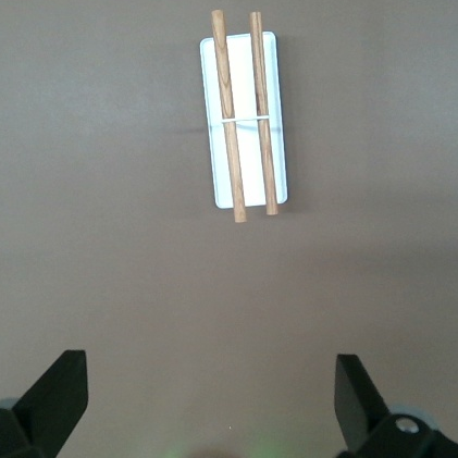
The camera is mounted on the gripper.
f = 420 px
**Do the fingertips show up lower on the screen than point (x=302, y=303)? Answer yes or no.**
Yes

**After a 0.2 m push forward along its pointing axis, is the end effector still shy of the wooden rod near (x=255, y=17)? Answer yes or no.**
Yes

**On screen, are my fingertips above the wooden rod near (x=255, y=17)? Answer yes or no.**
No

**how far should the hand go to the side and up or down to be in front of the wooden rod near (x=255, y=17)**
0.029 m to the right; 0.267 m up

